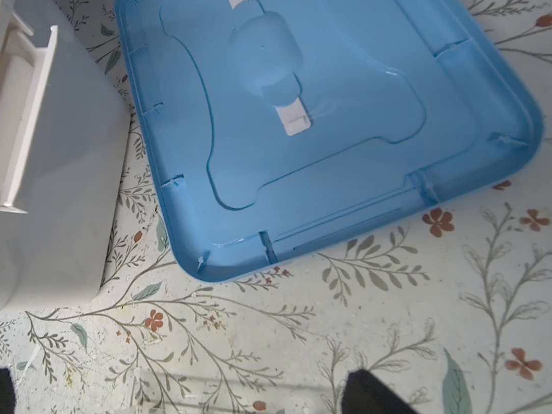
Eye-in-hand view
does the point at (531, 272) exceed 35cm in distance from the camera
No.
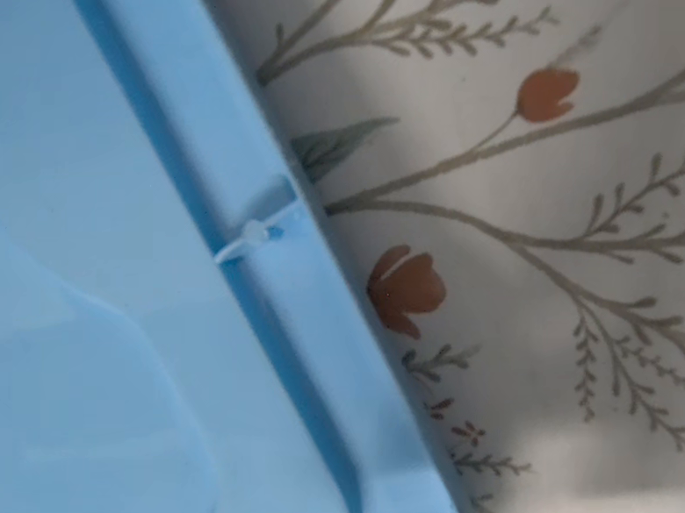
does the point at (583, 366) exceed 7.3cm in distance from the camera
Yes.
